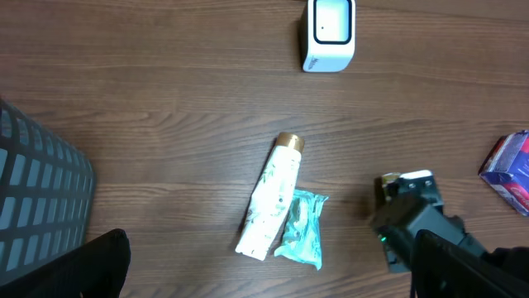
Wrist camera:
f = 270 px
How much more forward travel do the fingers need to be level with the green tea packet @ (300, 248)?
roughly 24.2cm

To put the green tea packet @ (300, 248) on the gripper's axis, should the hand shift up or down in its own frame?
down

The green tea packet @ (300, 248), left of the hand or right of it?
right

